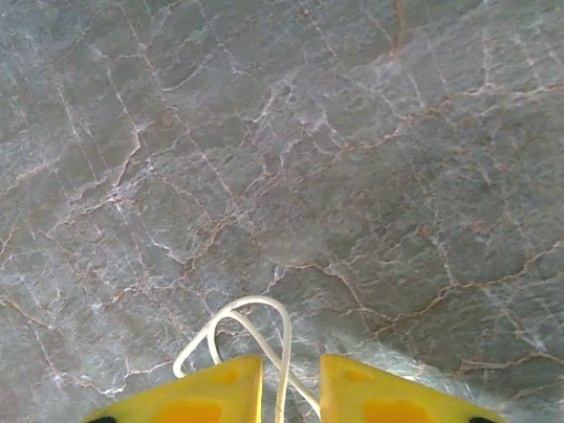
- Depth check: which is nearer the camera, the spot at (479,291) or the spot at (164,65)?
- the spot at (479,291)
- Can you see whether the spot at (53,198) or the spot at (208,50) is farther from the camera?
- the spot at (53,198)
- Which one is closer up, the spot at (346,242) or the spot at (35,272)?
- the spot at (346,242)
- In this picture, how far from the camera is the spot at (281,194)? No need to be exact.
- 108 millimeters
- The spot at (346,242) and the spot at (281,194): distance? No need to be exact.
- 21 millimeters
